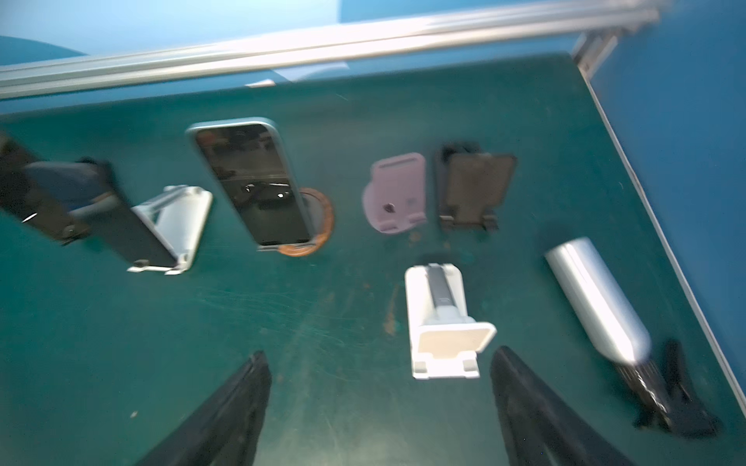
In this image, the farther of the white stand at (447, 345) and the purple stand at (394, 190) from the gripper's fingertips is the purple stand.
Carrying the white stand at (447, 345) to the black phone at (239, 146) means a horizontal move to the left in the frame.
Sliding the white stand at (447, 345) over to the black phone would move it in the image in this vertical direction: up.
